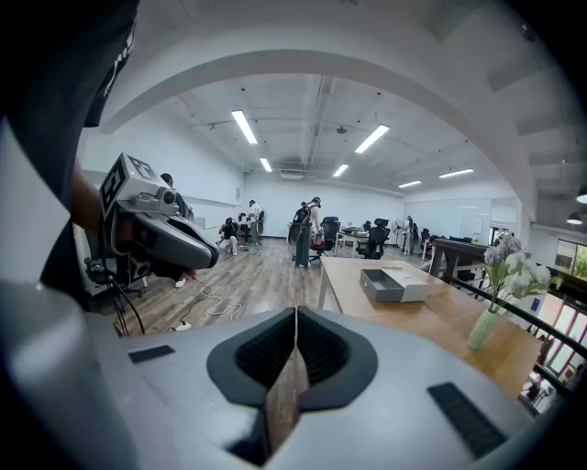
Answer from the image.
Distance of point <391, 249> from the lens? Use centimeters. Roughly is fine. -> 540 cm.
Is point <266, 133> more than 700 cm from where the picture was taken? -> No.
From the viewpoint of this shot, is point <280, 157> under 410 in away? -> Yes.
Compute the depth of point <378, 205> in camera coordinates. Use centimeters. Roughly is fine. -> 571 cm.
